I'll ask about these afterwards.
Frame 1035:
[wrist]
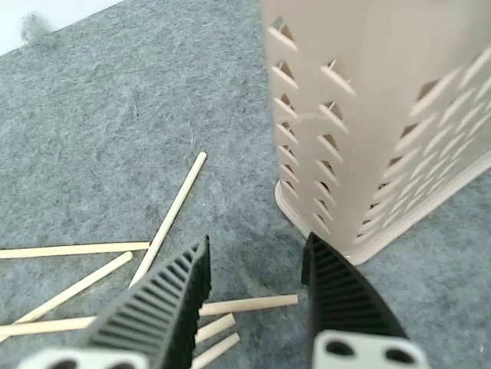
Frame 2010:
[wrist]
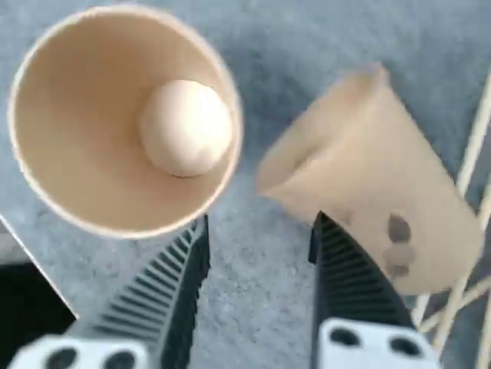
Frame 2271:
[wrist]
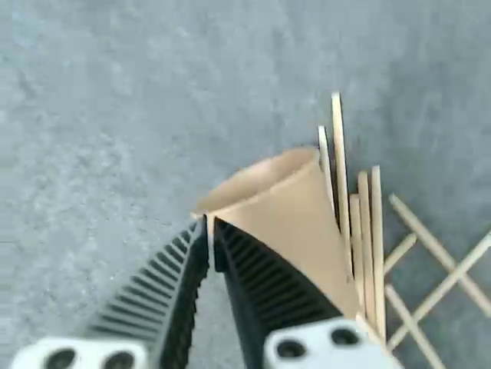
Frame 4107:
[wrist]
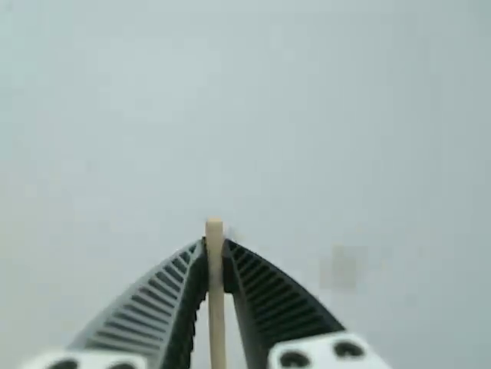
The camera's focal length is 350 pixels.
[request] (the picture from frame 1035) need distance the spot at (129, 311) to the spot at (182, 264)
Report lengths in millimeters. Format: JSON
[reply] {"result_mm": 24}
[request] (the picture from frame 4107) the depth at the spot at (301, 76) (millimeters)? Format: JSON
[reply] {"result_mm": 398}
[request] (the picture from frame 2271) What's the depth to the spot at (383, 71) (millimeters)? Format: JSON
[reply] {"result_mm": 220}
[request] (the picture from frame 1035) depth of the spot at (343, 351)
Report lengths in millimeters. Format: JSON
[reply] {"result_mm": 75}
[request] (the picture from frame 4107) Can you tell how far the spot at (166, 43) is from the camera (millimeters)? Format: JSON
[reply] {"result_mm": 390}
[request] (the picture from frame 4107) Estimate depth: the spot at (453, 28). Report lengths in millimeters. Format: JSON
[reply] {"result_mm": 384}
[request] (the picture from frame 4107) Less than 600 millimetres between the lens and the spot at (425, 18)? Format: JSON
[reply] {"result": true}
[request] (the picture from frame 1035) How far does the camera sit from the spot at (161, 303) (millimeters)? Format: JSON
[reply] {"result_mm": 92}
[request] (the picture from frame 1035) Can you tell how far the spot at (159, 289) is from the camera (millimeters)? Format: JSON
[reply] {"result_mm": 97}
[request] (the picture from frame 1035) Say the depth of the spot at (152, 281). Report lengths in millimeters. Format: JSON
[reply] {"result_mm": 100}
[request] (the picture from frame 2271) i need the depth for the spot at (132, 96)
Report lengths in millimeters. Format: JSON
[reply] {"result_mm": 223}
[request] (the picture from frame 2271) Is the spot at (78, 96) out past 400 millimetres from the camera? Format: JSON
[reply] {"result": false}
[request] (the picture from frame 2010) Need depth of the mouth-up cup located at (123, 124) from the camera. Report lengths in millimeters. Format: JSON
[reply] {"result_mm": 182}
